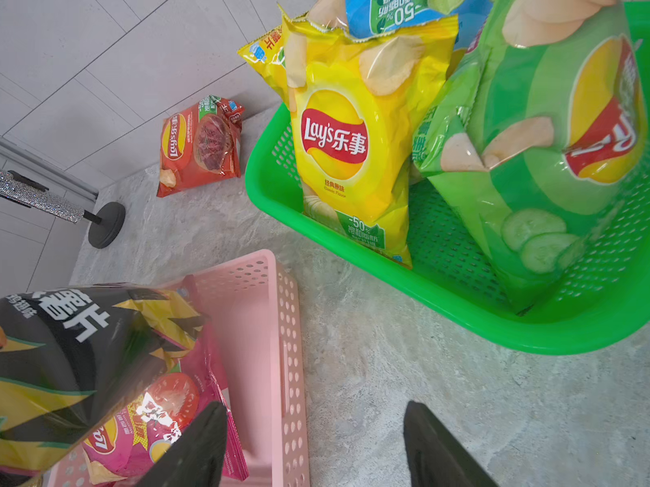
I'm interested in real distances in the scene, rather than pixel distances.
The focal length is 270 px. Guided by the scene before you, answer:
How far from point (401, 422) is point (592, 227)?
0.220 m

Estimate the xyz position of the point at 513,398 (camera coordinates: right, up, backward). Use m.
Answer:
(0.166, -0.128, -0.240)

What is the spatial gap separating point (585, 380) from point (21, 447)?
390 mm

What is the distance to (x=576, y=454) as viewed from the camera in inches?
8.35

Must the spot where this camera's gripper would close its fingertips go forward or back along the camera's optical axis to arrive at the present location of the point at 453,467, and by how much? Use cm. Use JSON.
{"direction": "back", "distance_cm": 2.9}

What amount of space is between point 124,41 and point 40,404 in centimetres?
53.1

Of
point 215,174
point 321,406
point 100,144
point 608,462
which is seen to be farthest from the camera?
point 100,144

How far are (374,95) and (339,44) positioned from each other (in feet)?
0.165

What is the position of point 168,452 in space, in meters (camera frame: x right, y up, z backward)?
(-0.037, -0.046, -0.061)

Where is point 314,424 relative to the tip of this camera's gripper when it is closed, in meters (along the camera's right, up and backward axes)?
(-0.010, -0.135, -0.206)

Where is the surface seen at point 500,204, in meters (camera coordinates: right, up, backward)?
(0.133, 0.027, -0.214)

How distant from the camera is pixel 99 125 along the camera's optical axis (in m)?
0.576

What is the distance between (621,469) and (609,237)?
6.27 inches

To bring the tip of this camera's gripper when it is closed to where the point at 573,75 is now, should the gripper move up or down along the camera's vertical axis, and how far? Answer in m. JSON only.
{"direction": "up", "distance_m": 0.137}

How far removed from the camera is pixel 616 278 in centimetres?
17.9

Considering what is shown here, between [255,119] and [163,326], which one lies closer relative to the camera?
[163,326]

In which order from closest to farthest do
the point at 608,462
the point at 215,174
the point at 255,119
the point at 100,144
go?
the point at 608,462
the point at 215,174
the point at 255,119
the point at 100,144

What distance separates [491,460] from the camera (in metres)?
0.230

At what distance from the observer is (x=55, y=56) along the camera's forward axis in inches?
18.28

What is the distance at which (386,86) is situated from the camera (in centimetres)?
20.5

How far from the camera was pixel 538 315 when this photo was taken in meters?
0.235

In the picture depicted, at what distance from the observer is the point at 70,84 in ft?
1.651

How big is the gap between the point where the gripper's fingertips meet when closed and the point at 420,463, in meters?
0.034

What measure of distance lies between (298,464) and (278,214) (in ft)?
0.781

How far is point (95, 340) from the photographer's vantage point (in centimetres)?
17.9

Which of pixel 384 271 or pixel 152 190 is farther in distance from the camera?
pixel 152 190
